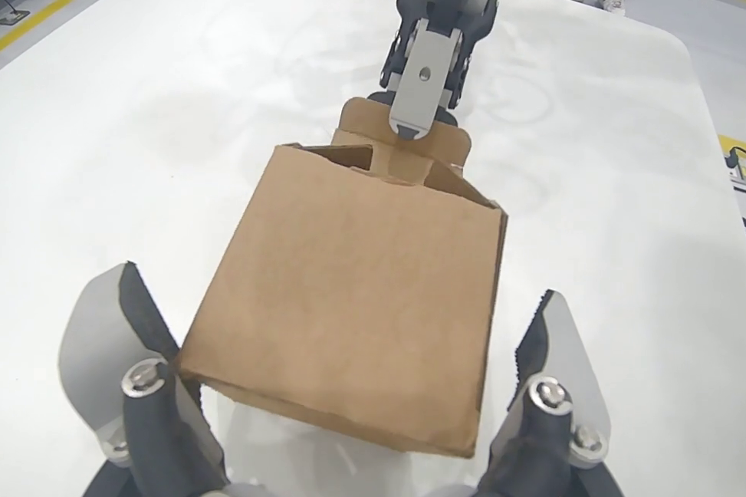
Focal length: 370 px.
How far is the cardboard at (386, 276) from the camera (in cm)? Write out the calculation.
Actual size: about 8.4 cm
Edge pixels: (236, 230), (492, 309)
Size in pixels = sqrt((492 - 236)^2 + (309 - 230)^2) = 268 px
Distance from the camera = focal length * actual size / size in pixels = 370 * 8.4 / 268 = 11.6 cm
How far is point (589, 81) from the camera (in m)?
0.326
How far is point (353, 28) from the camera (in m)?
0.339
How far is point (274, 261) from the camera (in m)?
0.115
